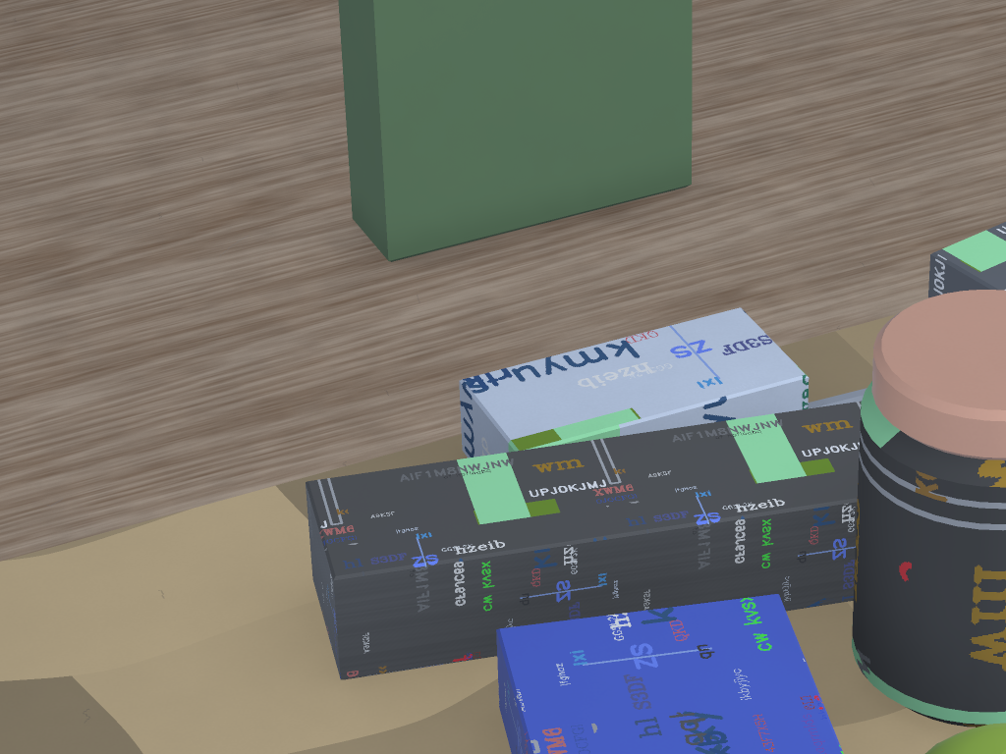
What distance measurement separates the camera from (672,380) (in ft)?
3.052

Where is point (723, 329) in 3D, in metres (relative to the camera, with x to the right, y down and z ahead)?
(0.067, -0.015, 0.953)

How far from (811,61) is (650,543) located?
1819 millimetres

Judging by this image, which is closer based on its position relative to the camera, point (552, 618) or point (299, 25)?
point (552, 618)

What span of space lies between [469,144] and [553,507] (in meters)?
1.499

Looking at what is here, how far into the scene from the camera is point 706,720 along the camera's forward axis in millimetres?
794

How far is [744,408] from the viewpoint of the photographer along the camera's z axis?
3.040ft

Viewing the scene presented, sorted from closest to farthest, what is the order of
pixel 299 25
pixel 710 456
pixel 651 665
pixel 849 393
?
pixel 651 665 < pixel 710 456 < pixel 849 393 < pixel 299 25

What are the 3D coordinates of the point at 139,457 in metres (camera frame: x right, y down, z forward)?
(-0.251, 0.056, 2.160)

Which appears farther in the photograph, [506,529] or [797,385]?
[797,385]

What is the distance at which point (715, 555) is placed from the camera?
2.823 feet

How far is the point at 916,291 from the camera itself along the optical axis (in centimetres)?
231.5

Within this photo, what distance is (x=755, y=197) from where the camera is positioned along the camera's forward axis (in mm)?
2440

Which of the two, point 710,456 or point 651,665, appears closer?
point 651,665

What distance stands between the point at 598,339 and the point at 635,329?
1.16 inches

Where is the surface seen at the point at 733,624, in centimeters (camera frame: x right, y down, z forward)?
(6.1, 6.6, 82.7)

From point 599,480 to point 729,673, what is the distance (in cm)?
8.5

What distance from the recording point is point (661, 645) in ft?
2.692

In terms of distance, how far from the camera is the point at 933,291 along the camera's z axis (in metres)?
0.898

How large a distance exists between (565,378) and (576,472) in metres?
0.063

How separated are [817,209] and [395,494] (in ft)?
5.198

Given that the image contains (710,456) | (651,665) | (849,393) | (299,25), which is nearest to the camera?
(651,665)

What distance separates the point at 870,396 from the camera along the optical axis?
0.815 meters
